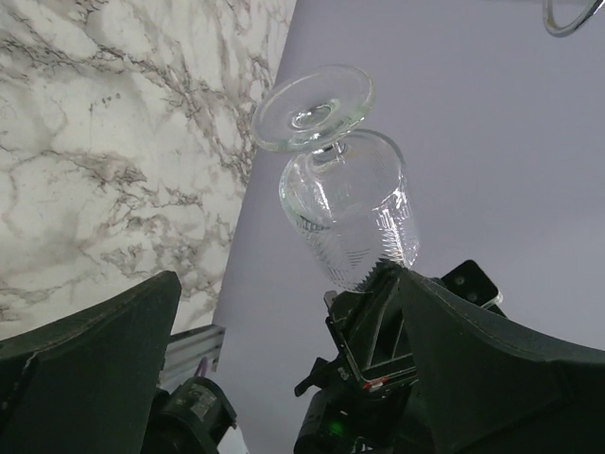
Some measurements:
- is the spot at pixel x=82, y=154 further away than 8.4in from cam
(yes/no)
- yes
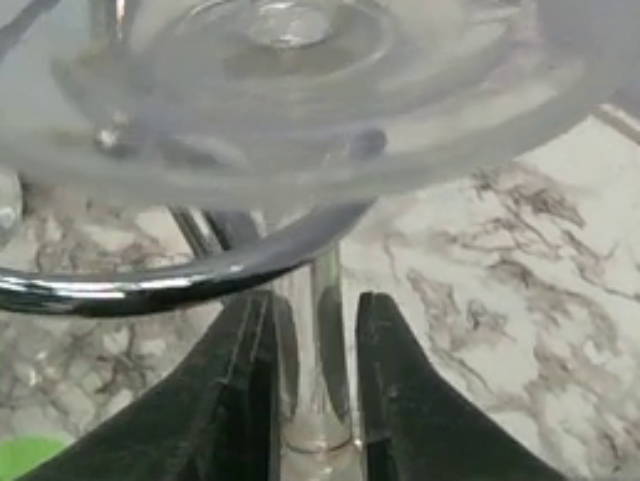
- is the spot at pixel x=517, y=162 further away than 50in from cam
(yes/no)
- no
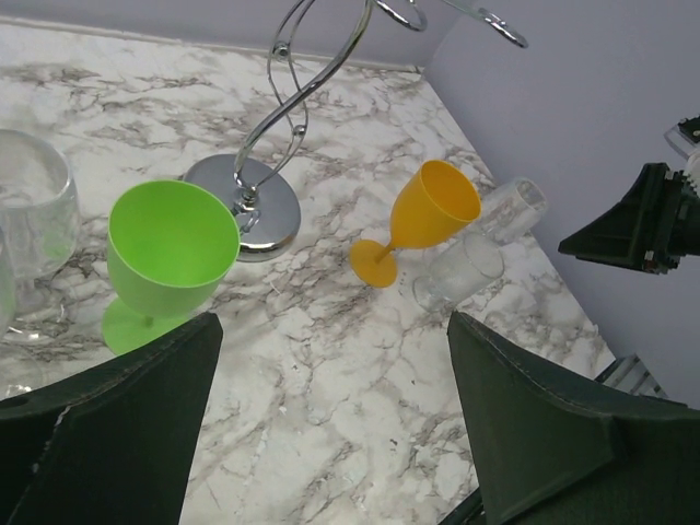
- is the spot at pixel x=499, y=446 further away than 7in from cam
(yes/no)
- no
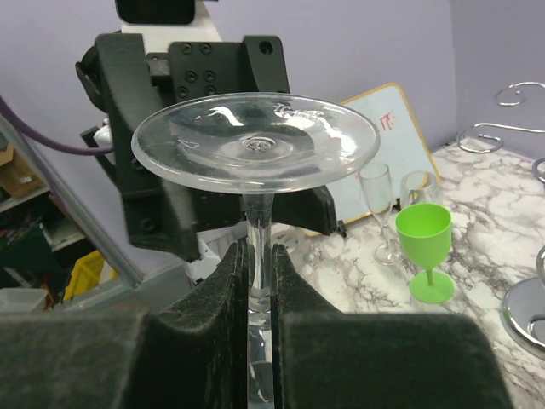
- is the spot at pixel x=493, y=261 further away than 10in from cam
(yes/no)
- yes
